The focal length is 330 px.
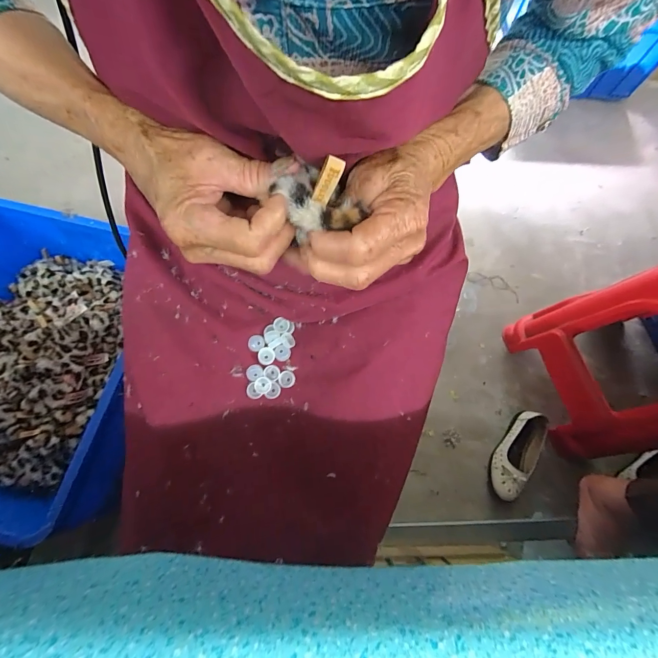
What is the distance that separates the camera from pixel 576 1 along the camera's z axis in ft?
0.66

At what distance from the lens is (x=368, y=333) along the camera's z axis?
0.32 m

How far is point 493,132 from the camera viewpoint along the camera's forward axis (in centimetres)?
25.1

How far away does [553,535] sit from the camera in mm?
787

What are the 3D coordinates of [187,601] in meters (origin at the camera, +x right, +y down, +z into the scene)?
(-0.060, 0.115, 0.141)

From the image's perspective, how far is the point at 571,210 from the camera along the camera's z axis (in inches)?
45.55

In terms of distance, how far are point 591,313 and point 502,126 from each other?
2.225ft

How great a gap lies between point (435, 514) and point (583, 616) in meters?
0.78

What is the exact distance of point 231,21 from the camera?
0.12m

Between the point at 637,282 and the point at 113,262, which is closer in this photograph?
the point at 637,282

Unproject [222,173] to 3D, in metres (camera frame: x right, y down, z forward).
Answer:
(-0.066, -0.096, 0.205)

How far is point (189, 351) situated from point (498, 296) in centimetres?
100.6

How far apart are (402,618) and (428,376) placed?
9.23 inches

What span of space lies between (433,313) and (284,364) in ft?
0.52

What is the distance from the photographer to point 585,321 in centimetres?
75.2

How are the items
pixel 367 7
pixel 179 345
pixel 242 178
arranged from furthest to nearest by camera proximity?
pixel 179 345 → pixel 242 178 → pixel 367 7

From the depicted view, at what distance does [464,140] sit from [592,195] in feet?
4.22

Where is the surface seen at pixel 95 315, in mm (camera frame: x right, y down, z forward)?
(-502, -30, 713)

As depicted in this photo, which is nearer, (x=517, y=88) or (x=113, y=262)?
(x=517, y=88)

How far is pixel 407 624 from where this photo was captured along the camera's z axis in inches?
5.30

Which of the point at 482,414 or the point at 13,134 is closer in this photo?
the point at 482,414

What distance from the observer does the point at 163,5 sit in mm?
131

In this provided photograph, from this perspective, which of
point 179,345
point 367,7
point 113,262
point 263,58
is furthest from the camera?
point 113,262
